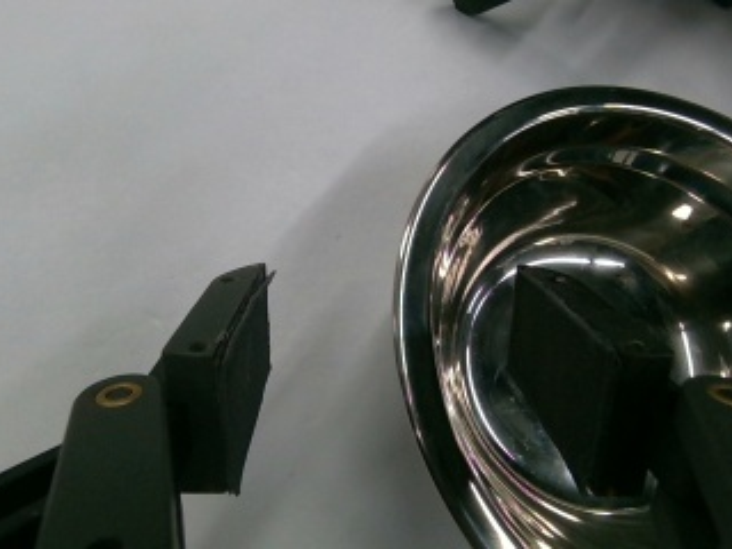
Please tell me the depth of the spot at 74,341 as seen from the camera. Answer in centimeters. approx. 13.1 centimeters
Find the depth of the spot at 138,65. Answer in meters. approx. 0.163 meters
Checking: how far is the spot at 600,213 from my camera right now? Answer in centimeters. approx. 15.0 centimeters
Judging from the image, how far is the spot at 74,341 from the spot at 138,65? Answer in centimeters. approx. 9.4 centimeters
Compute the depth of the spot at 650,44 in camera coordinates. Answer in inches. approx. 8.3 inches
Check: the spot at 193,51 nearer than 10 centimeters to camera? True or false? false
